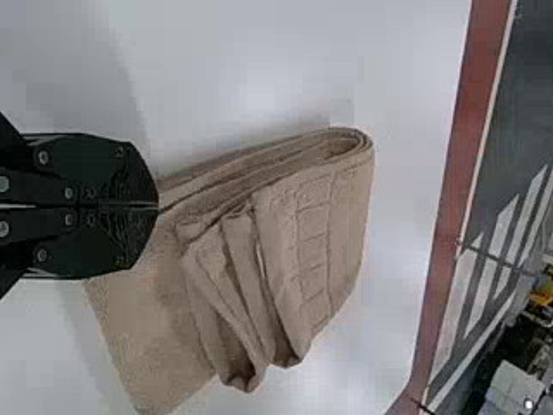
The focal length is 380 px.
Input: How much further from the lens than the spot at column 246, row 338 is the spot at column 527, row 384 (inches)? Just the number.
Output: 258.1
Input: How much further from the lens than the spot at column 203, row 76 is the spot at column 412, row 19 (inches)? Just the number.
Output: 4.6
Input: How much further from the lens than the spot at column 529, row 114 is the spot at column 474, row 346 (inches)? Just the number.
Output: 103.9
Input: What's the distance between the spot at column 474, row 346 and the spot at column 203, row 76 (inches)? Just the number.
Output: 287.5
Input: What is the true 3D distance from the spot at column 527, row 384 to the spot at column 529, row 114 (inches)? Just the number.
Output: 225.9
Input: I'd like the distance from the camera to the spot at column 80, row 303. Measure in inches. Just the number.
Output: 9.1
